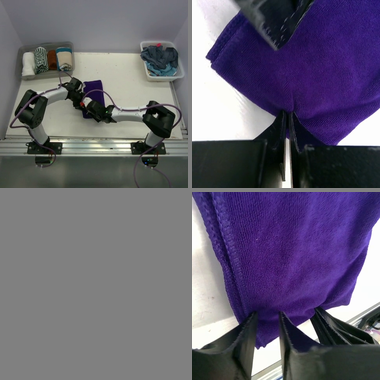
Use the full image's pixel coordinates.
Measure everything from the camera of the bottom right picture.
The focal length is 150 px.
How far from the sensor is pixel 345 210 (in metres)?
0.123

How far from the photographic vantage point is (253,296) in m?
0.127

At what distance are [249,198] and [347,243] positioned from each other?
102mm

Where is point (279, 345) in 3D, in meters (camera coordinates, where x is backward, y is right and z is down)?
(-0.243, -0.011, 0.096)

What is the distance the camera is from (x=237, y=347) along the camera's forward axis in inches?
2.86

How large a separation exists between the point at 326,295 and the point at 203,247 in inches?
5.69

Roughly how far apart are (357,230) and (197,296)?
146mm

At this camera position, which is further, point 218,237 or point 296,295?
point 296,295

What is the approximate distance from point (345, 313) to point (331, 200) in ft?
0.841

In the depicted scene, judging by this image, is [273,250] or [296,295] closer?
[273,250]

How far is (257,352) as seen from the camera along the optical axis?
21.7 cm

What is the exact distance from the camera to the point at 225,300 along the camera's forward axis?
12.8cm

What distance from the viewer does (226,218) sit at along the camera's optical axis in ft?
0.272

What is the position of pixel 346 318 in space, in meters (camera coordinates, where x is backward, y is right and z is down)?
(-0.345, 0.133, 0.072)

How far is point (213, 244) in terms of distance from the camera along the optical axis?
89mm

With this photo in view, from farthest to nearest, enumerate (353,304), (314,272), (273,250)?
(353,304) > (314,272) > (273,250)

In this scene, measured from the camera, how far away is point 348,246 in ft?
0.496
